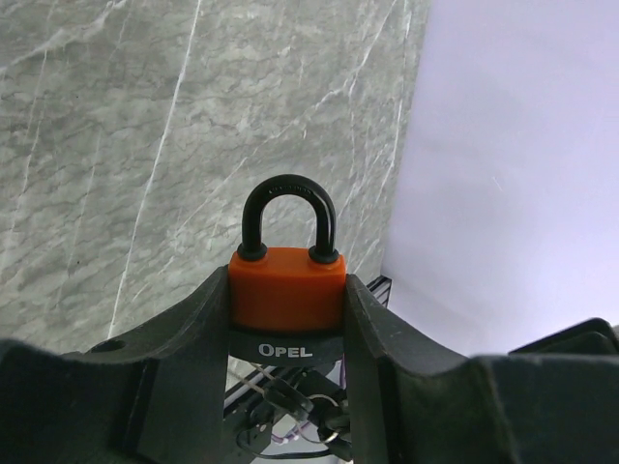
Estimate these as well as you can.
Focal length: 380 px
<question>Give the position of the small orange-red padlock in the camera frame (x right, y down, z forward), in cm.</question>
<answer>(-0.7, 1.9, 12.8)</answer>
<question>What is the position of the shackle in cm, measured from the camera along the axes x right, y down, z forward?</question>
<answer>(-0.7, -1.6, 12.4)</answer>
